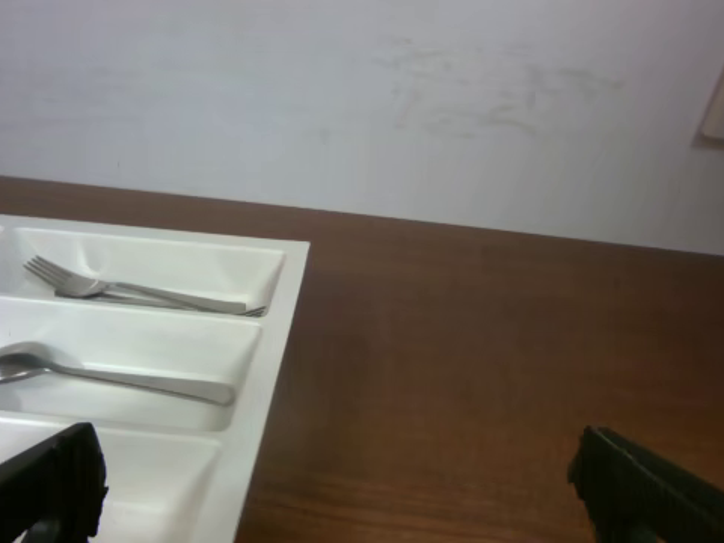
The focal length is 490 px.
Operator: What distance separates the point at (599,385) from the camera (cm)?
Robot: 38.1cm from the camera.
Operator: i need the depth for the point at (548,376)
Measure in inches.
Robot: It's 15.1in away.
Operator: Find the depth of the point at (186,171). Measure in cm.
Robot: I'd say 61.6cm.
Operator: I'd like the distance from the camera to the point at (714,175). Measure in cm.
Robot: About 57.1cm.
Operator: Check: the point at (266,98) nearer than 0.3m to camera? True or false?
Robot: False
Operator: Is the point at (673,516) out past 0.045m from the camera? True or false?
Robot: True
